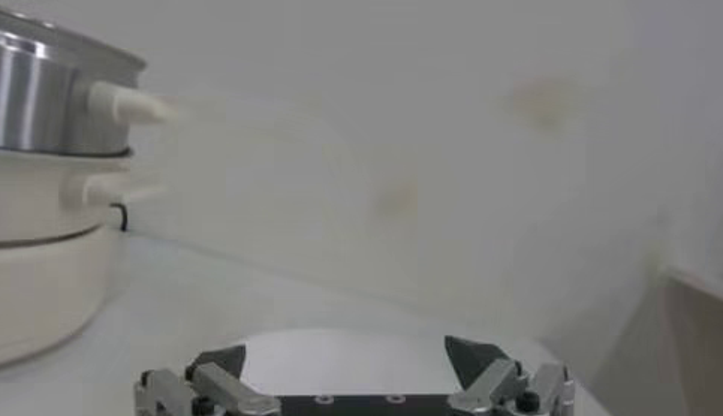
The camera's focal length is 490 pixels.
(1) What's the depth to the point at (298, 2)? Roughly is fine.
Solution: 653 millimeters.
(2) Quick check: how far is the point at (689, 81) from the point at (238, 283)? Roughly is fine.
Solution: 637 millimeters.
(3) Report the depth value at the point at (485, 83). Roughly is fine.
Solution: 669 millimeters.
(4) Out of the point at (547, 253) and the point at (238, 283), which is closer in?
Solution: The point at (238, 283).
